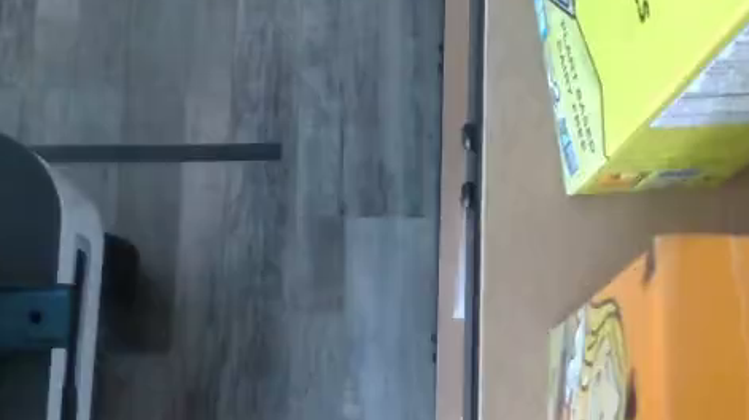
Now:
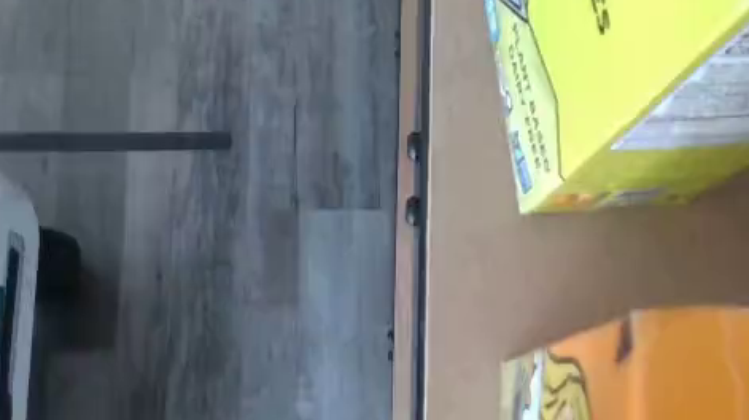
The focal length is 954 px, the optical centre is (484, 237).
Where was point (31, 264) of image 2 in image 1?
[95, 267]
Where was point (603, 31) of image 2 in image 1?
[643, 19]
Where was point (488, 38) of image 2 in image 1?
[538, 36]
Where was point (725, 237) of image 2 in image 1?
out of view
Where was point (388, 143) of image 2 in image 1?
[431, 153]
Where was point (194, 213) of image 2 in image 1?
[246, 222]
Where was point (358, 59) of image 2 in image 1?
[402, 73]
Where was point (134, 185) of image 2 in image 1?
[189, 194]
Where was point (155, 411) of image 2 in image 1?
[207, 411]
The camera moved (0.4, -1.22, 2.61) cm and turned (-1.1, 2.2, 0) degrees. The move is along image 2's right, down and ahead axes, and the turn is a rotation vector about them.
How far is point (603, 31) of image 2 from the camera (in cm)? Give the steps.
Same point in image 1: (643, 19)
Lens distortion: small
Corrected for the turn = (643, 19) rotated by (1.1, -2.2, 0) degrees = (606, 1)
Disparity in y = 1 − 31 = -30 px
Pixels from centre = 1 − 237 = -236 px
Depth = (focal length × move down − pixels from centre × move ahead) ÷ disparity = (954 × (-1.22) − (-236) × 2.61) ÷ (-30) = (-1163.88 − (-615.96)) ÷ (-30) = -547.92 ÷ (-30) = 18.3 cm
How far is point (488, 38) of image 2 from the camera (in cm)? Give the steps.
Same point in image 1: (538, 36)
Lens distortion: small
Corrected for the turn = (538, 36) rotated by (1.1, -2.2, 0) degrees = (501, 17)
Disparity in y = 17 − 38 = -21 px
Pixels from centre = 17 − 237 = -220 px
Depth = (focal length × move down − pixels from centre × move ahead) ÷ disparity = (954 × (-1.22) − (-220) × 2.61) ÷ (-21) = (-1163.88 − (-574.2)) ÷ (-21) = -589.68 ÷ (-21) = 28.1 cm
